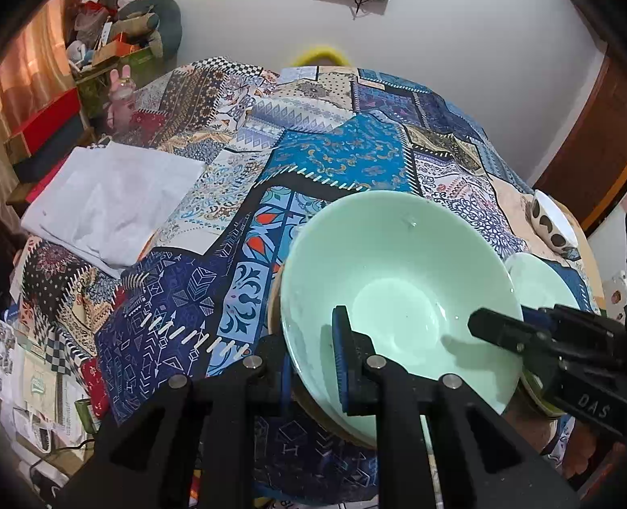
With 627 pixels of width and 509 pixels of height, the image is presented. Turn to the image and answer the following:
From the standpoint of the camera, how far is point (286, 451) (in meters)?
0.111

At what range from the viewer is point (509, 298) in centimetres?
11.7

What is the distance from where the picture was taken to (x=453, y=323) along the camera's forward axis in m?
0.139

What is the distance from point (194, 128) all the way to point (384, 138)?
51.2 cm

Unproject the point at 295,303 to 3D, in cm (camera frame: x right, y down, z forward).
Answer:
(-0.7, 2.1, 10.4)

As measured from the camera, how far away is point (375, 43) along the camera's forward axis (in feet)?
3.158

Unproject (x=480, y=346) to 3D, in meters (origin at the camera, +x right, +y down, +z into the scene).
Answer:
(0.103, 0.057, 0.120)

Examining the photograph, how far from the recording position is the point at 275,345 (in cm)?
8.8

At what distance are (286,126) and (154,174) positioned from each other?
0.913 ft

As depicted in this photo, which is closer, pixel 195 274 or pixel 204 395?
pixel 204 395

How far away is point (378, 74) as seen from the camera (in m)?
0.629

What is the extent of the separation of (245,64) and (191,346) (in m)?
0.840

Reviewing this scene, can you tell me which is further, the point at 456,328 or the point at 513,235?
the point at 513,235

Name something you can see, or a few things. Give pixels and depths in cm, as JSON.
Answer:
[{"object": "mint bowl", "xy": [396, 274], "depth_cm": 15.3}]

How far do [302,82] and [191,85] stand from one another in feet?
1.118

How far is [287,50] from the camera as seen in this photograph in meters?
1.017

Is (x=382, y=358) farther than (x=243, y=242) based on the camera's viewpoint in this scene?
No

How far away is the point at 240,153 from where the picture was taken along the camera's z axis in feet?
1.266
